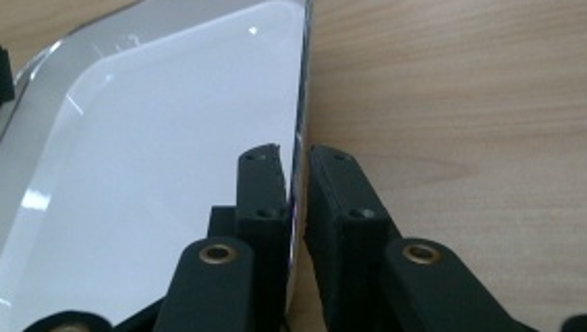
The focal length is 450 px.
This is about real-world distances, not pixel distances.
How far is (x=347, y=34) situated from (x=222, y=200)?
0.092m

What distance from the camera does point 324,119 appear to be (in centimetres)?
17.9

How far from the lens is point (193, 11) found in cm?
19.8

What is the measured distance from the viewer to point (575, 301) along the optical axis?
0.127 metres

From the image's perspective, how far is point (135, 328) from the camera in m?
0.062

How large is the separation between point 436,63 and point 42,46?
0.233m

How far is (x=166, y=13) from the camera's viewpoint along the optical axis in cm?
20.1

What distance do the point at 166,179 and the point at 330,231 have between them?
0.112m

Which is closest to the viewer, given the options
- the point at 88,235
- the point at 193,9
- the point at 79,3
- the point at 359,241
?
the point at 359,241

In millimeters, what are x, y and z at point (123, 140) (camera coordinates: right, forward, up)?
(-76, 194, 11)

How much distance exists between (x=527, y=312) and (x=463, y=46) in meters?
0.097

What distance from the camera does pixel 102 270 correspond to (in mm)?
165

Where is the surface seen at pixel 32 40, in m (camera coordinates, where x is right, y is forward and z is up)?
(-0.168, 0.274, 0.081)

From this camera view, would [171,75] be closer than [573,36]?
No

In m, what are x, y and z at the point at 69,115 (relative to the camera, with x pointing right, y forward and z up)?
(-0.110, 0.211, 0.025)

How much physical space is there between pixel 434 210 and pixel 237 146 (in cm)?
7.3

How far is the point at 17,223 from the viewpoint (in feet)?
0.621

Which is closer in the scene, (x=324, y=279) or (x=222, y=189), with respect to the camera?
(x=324, y=279)

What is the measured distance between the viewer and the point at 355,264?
7.6 centimetres

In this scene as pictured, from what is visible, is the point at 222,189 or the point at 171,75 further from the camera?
the point at 171,75

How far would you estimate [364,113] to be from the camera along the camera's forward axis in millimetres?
175

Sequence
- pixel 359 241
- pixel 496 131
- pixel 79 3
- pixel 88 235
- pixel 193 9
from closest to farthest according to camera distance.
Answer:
pixel 359 241
pixel 496 131
pixel 88 235
pixel 193 9
pixel 79 3
